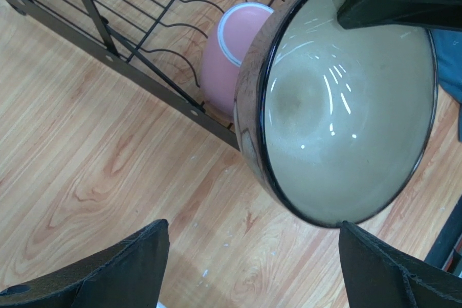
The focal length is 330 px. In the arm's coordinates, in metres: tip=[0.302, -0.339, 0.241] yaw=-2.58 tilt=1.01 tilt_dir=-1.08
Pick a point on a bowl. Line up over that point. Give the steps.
Bowl: pixel (346, 108)
Going straight down, the gripper lands at: (230, 230)
Gap right in the image: about 0.067 m
Gap up in the image: about 0.081 m
Image right, in the arm's axes = (cos(yaw), sin(yaw)) = (cos(-2.58), sin(-2.58)) = (-0.846, -0.533)
Image up, in the arm's axes = (-sin(yaw), cos(yaw)) = (0.533, -0.846)
Move = gap right * image right + gap up * image up = 0.067 * (-0.846, -0.533) + 0.081 * (0.533, -0.846) = (-0.014, -0.104) m
Target = tip + move = (0.302, -0.339) + (-0.014, -0.104) = (0.288, -0.443) m
Distance to move = sqrt((-0.014)^2 + (-0.104)^2) = 0.105 m
Lined up already (within 0.02 m)? 0.105 >= 0.02, so no
